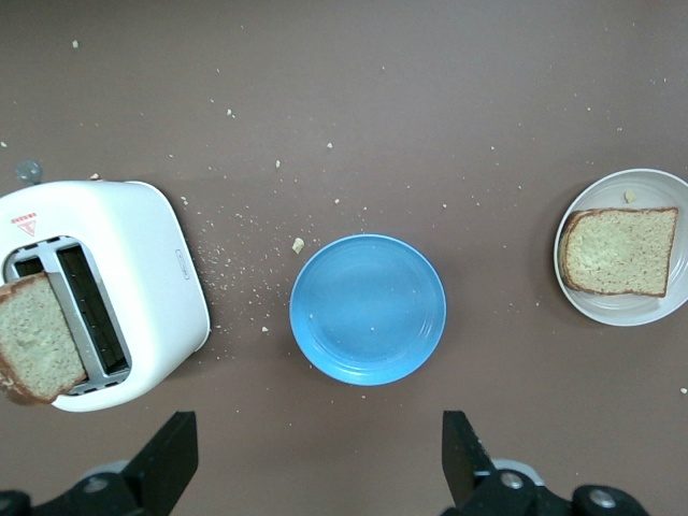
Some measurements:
The forward distance from the fingertips along the gripper's axis to the bread slice at column 41, row 366 is 188 mm.
Right now, the white toaster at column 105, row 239 is 314 mm from the gripper tips.
From the end effector fingertips to the blue plate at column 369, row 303 it is 382 mm.
The side offset from the fingertips to the bread slice at column 41, row 366 works out to 254 mm left.
